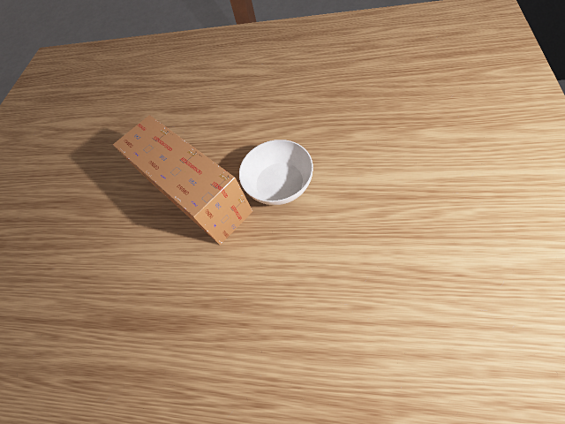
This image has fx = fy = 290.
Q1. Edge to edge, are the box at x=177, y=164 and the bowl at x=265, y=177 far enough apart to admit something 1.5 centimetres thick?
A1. Nope

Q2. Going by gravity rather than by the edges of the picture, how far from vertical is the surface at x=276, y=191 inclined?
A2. Roughly 90°

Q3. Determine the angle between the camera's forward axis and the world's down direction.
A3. Roughly 29°

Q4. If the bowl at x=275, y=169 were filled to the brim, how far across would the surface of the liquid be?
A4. Roughly 12.4 centimetres

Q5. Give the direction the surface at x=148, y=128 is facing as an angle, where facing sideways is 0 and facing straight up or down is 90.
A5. Roughly 90°

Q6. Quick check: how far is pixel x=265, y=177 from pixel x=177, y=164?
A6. Roughly 16.0 centimetres

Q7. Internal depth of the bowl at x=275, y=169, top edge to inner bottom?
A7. Roughly 4.1 centimetres

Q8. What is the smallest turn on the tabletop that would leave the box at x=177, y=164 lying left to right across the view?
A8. Roughly 42°

